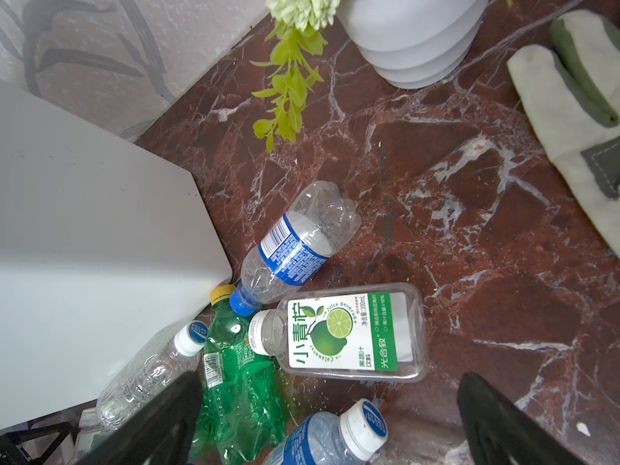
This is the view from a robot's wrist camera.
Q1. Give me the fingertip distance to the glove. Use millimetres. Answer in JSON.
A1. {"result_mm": 257}

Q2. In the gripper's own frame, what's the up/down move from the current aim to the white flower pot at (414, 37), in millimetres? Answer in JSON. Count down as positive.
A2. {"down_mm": -121}

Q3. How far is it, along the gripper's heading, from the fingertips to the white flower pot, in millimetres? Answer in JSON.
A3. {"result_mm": 163}

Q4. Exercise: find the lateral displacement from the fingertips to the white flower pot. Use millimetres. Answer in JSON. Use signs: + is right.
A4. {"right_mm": 66}

